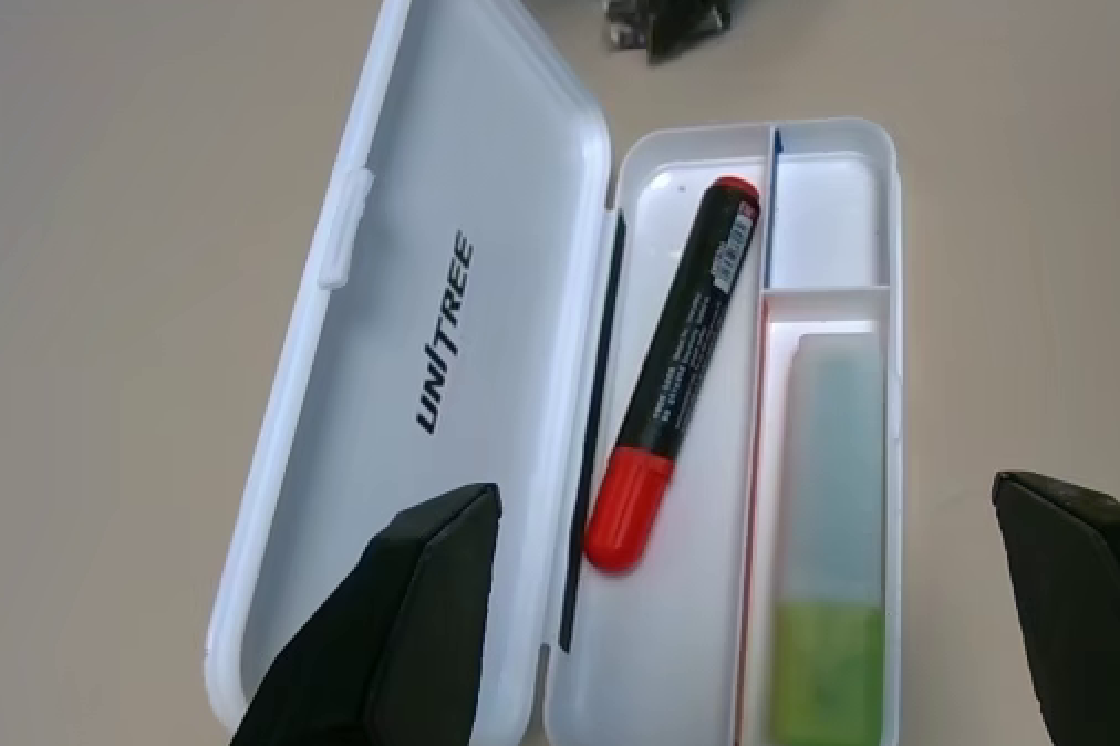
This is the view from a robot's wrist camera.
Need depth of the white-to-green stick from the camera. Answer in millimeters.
about 227 millimetres

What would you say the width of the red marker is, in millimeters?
about 17 millimetres

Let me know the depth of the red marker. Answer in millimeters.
about 244 millimetres

